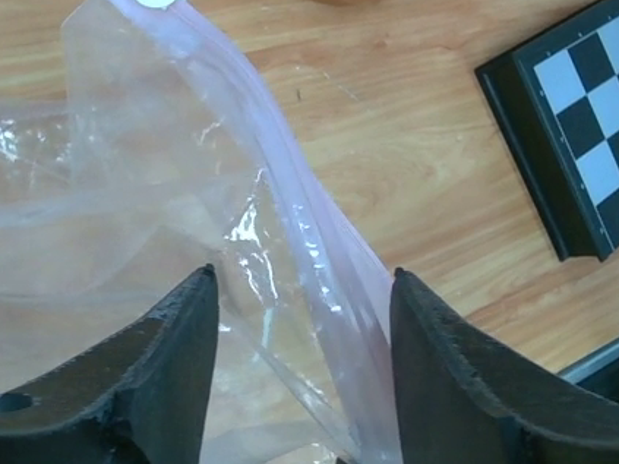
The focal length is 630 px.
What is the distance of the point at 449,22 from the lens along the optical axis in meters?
0.439

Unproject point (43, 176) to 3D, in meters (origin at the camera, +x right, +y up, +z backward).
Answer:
(-0.138, 0.029, -0.325)

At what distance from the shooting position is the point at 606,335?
492 mm

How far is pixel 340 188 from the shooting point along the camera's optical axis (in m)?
0.399

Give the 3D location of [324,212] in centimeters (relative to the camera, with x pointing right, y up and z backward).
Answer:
(0.4, 0.5, -16.1)

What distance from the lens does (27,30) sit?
0.324m

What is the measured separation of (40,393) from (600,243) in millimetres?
433

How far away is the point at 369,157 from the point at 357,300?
0.263 metres

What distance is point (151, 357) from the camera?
0.092 metres

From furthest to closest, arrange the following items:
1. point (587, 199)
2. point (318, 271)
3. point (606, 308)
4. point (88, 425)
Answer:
1. point (606, 308)
2. point (587, 199)
3. point (318, 271)
4. point (88, 425)

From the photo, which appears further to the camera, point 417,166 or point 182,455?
point 417,166

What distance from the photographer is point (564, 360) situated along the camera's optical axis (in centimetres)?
47.2

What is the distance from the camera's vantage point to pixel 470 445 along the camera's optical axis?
0.078 metres

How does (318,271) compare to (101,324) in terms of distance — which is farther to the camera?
(101,324)

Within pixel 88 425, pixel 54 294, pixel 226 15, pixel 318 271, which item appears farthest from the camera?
pixel 226 15

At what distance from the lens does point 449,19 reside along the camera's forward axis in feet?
1.442

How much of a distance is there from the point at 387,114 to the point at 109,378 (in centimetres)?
35.2

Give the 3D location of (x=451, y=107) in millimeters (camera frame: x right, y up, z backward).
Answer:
(99, 87, -438)

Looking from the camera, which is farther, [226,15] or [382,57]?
[382,57]

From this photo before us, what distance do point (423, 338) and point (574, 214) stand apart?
377mm

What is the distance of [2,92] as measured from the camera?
0.318 metres

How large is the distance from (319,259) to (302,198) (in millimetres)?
17

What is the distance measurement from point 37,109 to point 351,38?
19.7cm
